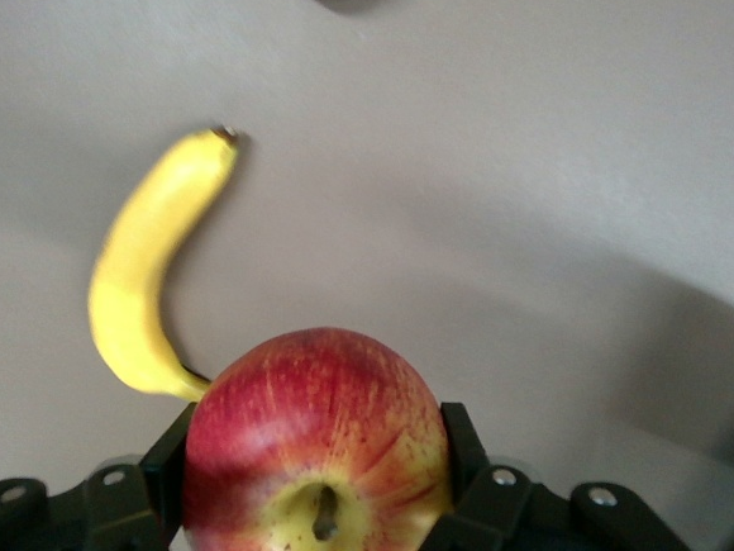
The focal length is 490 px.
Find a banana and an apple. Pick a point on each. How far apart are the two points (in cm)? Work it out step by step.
Banana: at (179, 189), depth ≈ 28.5 cm
Apple: at (317, 443), depth ≈ 10.9 cm
Gap in the image plane ≈ 12.3 cm
Depth gap = 28.5 − 10.9 = 17.6 cm
Total distance = √(gap in the image plane² + depth gap²) = √(12.3² + 17.6²) = 21.5 cm
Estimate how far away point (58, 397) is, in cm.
35.7
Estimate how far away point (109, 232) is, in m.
0.326
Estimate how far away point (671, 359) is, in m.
0.361
